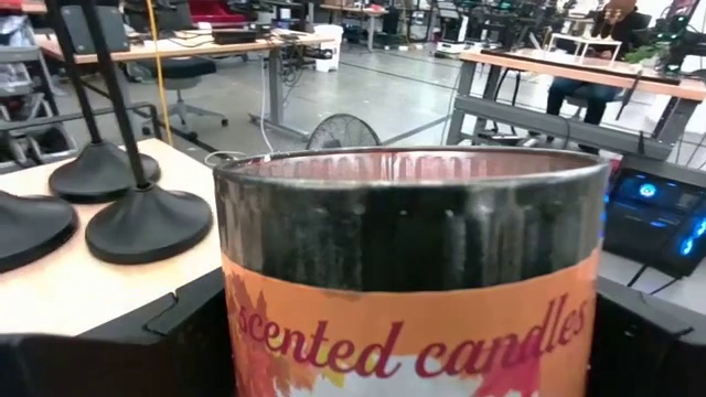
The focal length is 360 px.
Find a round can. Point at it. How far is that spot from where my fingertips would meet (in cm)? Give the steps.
Where the fingertips would meet: pixel (389, 262), depth: about 10.9 cm
Round can: pixel (410, 254), depth: about 5.1 cm
Forward = object depth - fingertip depth = 5.1 - 10.9 = -5.8 cm
Right of the fingertips: about -0.3 cm
Down from the fingertips: about -1.1 cm
Total distance = sqrt(forward^2 + right^2 + down^2) = sqrt((-5.8)^2 + (-0.3)^2 + (-1.1)^2) = 5.9 cm
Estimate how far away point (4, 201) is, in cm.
19.7
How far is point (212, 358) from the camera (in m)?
0.073
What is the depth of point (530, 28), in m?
2.482
